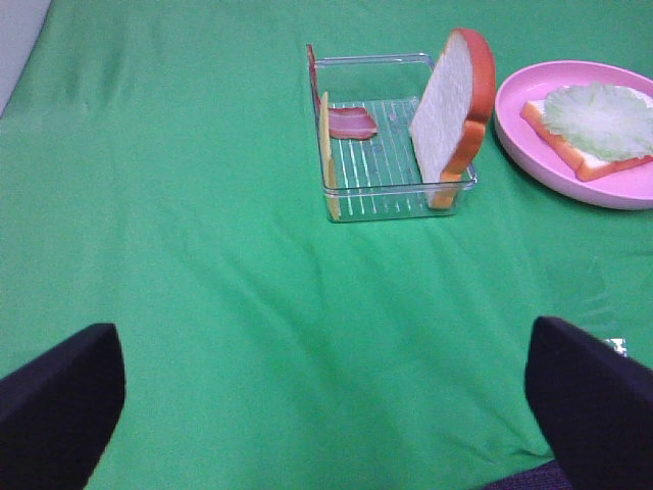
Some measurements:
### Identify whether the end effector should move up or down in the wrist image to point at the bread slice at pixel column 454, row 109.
Up

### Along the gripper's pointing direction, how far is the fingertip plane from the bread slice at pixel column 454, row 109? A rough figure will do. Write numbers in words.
Three hundred twenty millimetres

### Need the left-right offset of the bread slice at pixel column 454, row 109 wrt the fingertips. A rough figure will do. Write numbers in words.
One hundred twelve millimetres right

